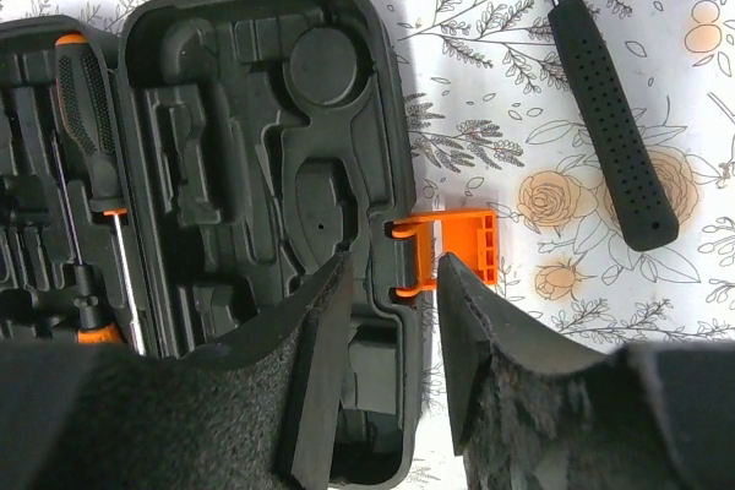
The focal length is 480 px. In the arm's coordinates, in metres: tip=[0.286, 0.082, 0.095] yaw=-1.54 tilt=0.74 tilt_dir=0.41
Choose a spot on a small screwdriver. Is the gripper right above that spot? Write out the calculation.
Small screwdriver: at (82, 94)
Going straight down, the gripper lands at: (450, 209)
Offset right in the image ~ -0.192 m
Offset up in the image ~ 0.055 m
Image right, in the arm's axes = (cos(yaw), sin(yaw)) = (cos(-1.54), sin(-1.54)) = (0.031, -1.000)
Image up, in the arm's axes = (-sin(yaw), cos(yaw)) = (1.000, 0.031)
Move = offset right * image right + offset up * image up = -0.192 * (0.031, -1.000) + 0.055 * (1.000, 0.031) = (0.049, 0.194) m
New position = tip + move = (0.286, 0.082) + (0.049, 0.194) = (0.335, 0.276) m
Distance to move = sqrt(0.049**2 + 0.194**2) = 0.200 m
Lined up (within 0.02 m)? 0.200 >= 0.02, so no
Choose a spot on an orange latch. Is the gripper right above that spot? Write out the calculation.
Orange latch: at (469, 233)
Going straight down, the gripper lands at: (450, 209)
Offset right in the image ~ 0.008 m
Offset up in the image ~ -0.012 m
Image right, in the arm's axes = (cos(yaw), sin(yaw)) = (cos(-1.54), sin(-1.54)) = (0.031, -1.000)
Image up, in the arm's axes = (-sin(yaw), cos(yaw)) = (1.000, 0.031)
Move = offset right * image right + offset up * image up = 0.008 * (0.031, -1.000) + (-0.012) * (1.000, 0.031) = (-0.012, -0.008) m
New position = tip + move = (0.286, 0.082) + (-0.012, -0.008) = (0.274, 0.074) m
Distance to move = sqrt((-0.012)**2 + (-0.008)**2) = 0.014 m
Lined up (within 0.02 m)? 0.014 < 0.02, so yes
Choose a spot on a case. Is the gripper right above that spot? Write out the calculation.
Case: at (257, 113)
Going straight down, the gripper lands at: (450, 209)
Offset right in the image ~ -0.095 m
Offset up in the image ~ 0.045 m
Image right, in the arm's axes = (cos(yaw), sin(yaw)) = (cos(-1.54), sin(-1.54)) = (0.031, -1.000)
Image up, in the arm's axes = (-sin(yaw), cos(yaw)) = (1.000, 0.031)
Move = offset right * image right + offset up * image up = -0.095 * (0.031, -1.000) + 0.045 * (1.000, 0.031) = (0.042, 0.096) m
New position = tip + move = (0.286, 0.082) + (0.042, 0.096) = (0.328, 0.178) m
Distance to move = sqrt(0.042**2 + 0.096**2) = 0.105 m
Lined up (within 0.02 m)? 0.105 >= 0.02, so no
